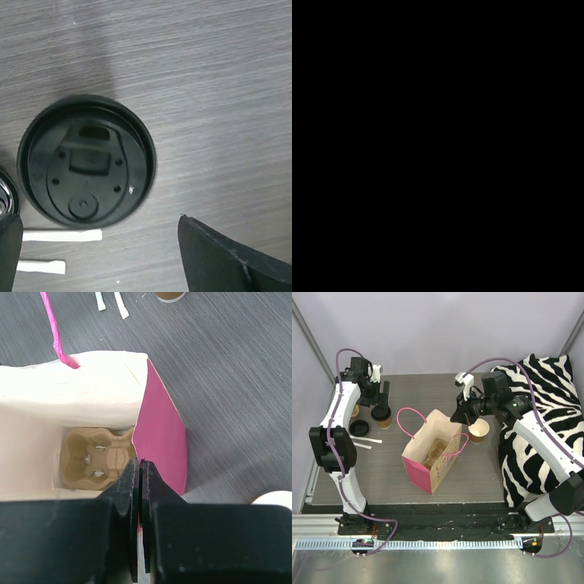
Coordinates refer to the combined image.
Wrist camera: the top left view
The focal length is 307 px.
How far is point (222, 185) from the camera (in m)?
0.31
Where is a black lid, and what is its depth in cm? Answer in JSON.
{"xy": [86, 170], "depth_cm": 18.4}
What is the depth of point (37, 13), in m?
0.24
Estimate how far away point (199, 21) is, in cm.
25.3
